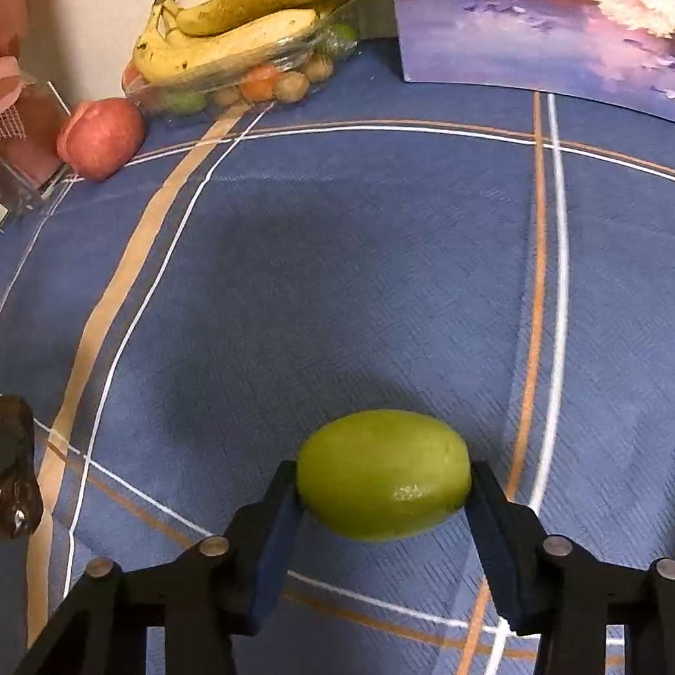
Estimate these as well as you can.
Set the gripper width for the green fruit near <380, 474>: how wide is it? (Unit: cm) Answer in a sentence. A gripper closing on the green fruit near <380, 474> needs an opening of about 4.7 centimeters.
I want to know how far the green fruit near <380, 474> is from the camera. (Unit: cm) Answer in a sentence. From the lens, the green fruit near <380, 474> is about 9.6 centimeters away.
